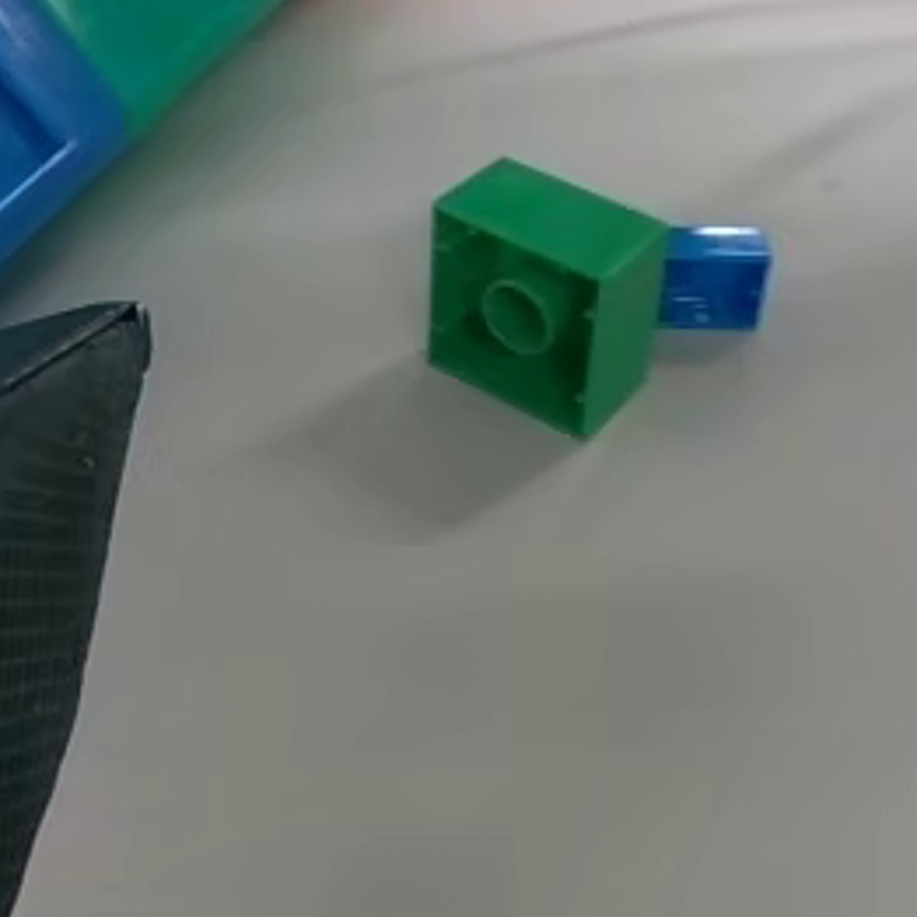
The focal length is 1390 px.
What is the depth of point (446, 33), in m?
0.328
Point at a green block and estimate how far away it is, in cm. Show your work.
Pixel: (540, 267)
Edge pixels: (436, 252), (652, 343)
Size in pixels = √((652 - 436)² + (343 - 252)²) = 234 px
Real size ≈ 3.8 cm
Depth = focal length × real size / size in pixels = 1390 × 3.8 / 234 = 22.6 cm
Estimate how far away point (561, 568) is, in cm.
20.1
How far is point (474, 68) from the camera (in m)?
0.315
